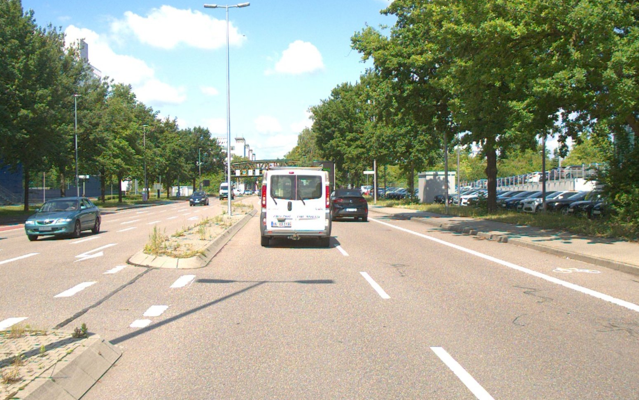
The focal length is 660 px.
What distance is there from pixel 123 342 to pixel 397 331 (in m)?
2.89

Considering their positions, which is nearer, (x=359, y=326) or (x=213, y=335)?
(x=213, y=335)

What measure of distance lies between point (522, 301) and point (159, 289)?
17.5 ft

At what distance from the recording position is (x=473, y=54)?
22989 millimetres

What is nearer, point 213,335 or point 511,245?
point 213,335

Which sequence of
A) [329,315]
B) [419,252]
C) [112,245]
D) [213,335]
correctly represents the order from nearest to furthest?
[213,335], [329,315], [419,252], [112,245]

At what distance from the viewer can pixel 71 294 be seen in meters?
9.66

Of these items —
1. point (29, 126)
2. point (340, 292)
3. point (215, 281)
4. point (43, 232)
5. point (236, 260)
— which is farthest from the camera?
point (29, 126)

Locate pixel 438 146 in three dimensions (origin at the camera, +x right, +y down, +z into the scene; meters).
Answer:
(9.49, -4.08, 53.29)

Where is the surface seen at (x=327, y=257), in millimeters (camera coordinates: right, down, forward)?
(183, 1218, 14730)

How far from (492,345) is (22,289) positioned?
7.46m

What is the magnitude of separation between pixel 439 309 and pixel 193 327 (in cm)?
324

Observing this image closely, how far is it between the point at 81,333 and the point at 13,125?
43401mm

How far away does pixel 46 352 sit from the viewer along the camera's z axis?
5.36 metres

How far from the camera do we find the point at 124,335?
22.5 feet

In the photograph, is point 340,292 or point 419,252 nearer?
point 340,292

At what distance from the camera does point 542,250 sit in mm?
17370

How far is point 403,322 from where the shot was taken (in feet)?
25.4

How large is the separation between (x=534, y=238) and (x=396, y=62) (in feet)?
43.9

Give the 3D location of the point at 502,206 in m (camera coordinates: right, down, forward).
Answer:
(9.16, 0.30, 33.61)

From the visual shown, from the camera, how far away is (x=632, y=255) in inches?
579

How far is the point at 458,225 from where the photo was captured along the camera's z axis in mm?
26696

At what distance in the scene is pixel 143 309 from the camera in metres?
8.41
